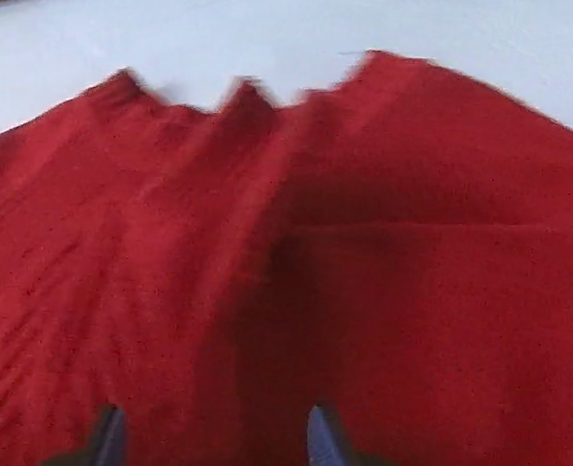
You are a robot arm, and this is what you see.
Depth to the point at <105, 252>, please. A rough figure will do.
20 centimetres
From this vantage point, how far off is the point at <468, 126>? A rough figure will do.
20 centimetres
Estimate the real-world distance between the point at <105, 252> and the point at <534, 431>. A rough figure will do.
18 centimetres
